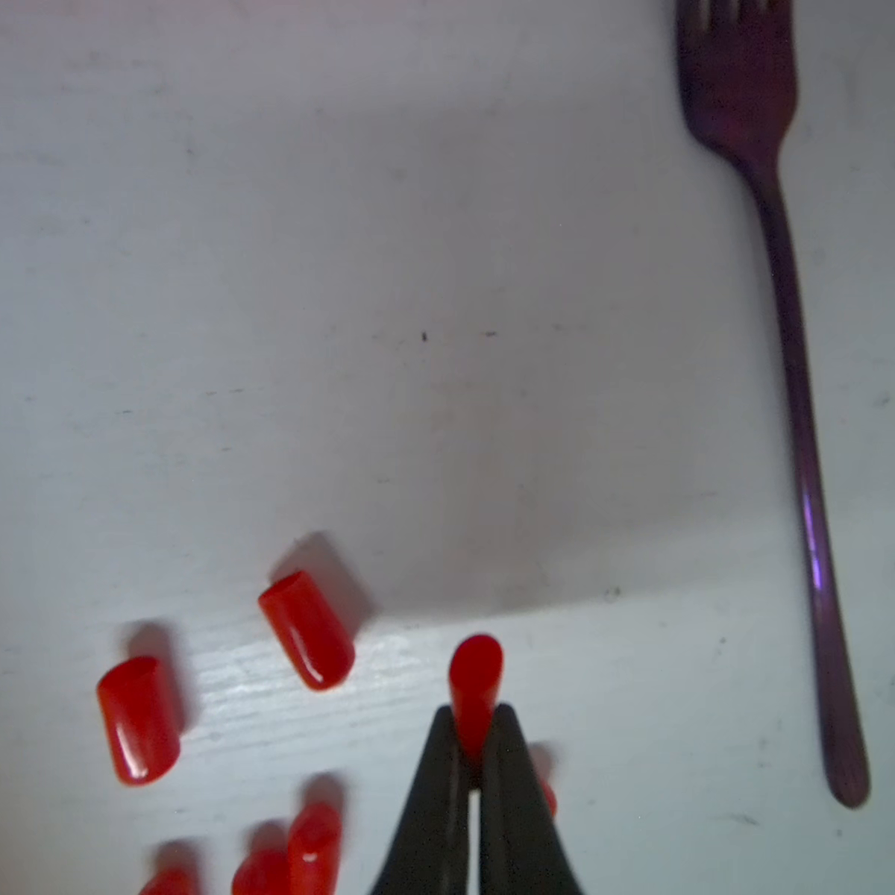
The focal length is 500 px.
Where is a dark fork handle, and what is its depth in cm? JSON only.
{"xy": [842, 738], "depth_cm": 13.1}
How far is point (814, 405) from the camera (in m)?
0.112
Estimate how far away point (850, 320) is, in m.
0.111
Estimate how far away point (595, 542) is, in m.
0.114
